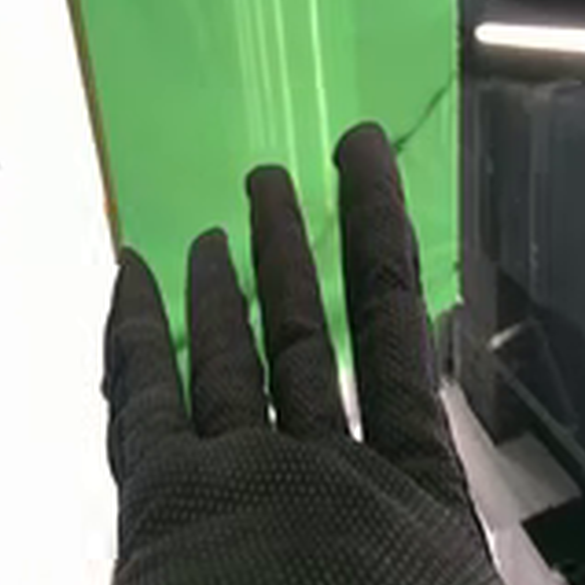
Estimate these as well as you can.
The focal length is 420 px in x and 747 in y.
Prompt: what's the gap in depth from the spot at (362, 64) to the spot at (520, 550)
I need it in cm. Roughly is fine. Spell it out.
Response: One hundred seventy-five centimetres

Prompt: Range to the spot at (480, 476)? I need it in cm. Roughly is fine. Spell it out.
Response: Three hundred thirty-seven centimetres

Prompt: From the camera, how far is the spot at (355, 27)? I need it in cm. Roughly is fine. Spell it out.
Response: One hundred twenty-five centimetres

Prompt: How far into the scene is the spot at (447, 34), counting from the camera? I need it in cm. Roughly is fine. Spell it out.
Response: One hundred thirty-two centimetres

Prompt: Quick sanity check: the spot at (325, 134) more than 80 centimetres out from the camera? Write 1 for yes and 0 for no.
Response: 1

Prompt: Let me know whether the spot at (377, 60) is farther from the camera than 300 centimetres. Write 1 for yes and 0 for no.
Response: 0

